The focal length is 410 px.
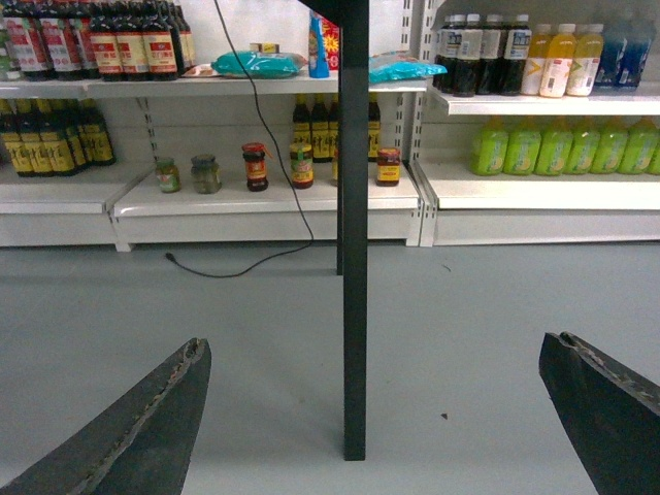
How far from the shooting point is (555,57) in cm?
115.4

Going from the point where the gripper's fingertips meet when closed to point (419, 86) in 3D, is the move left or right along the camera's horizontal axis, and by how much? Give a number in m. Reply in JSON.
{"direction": "right", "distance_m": 0.207}

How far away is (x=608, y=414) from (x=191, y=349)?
0.285 ft

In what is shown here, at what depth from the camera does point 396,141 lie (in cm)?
154.1

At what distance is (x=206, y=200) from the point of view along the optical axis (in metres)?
1.231

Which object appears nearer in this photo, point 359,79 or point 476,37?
point 359,79

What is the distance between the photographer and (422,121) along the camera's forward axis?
1.506 metres

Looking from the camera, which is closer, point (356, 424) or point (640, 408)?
point (640, 408)

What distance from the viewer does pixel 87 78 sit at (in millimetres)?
1195

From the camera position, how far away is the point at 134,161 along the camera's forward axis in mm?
1546

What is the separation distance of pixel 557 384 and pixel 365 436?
25.97 inches

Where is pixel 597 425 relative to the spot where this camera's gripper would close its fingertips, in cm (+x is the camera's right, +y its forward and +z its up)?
(4.3, -1.8, -1.2)

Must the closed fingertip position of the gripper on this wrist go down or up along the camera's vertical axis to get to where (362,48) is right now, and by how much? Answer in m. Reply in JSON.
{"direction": "up", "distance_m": 0.262}

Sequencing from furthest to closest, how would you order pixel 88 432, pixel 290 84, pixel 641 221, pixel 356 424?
pixel 641 221, pixel 290 84, pixel 356 424, pixel 88 432

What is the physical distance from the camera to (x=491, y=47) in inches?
46.61

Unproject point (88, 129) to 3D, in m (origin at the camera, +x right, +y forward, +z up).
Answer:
(-0.869, 1.426, 0.438)

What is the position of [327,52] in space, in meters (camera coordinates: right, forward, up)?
(-0.030, 1.125, 0.556)

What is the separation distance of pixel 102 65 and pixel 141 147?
1.438ft

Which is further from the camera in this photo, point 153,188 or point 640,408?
point 153,188

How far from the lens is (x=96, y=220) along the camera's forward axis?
1.236 meters

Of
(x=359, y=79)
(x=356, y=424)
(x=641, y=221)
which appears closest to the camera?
(x=359, y=79)

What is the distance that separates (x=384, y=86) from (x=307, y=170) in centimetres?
33.2

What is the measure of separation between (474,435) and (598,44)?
112.3cm

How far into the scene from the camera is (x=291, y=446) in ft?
2.381

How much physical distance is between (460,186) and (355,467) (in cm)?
92.0

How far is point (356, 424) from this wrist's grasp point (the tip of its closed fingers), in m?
0.640

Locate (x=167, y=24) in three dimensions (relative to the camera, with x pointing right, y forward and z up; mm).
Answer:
(-459, 1105, 622)
